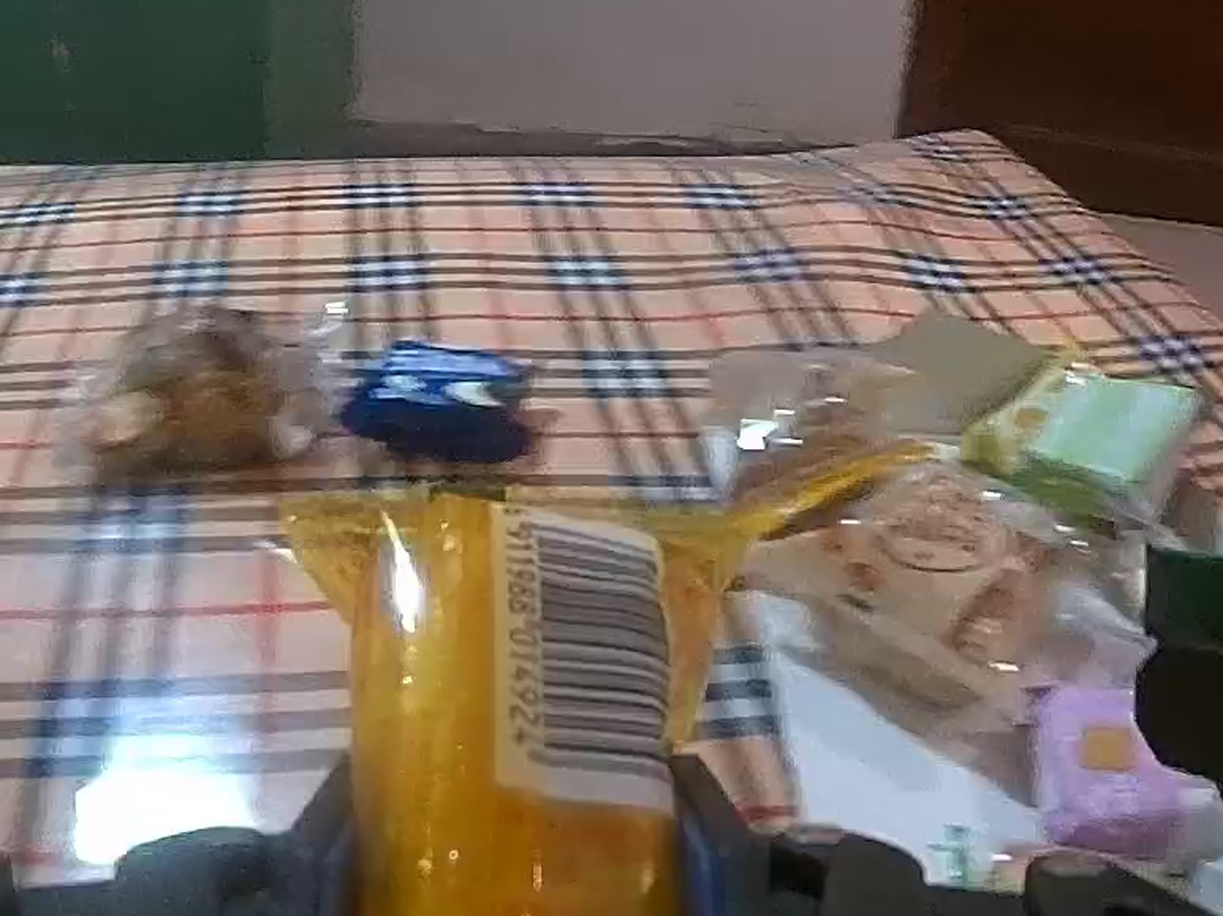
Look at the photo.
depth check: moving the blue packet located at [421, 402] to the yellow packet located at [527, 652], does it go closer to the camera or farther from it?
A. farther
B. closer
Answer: B
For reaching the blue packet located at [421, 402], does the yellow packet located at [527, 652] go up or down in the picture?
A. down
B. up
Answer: B
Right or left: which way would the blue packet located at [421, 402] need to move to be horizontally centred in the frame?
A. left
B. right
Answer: B
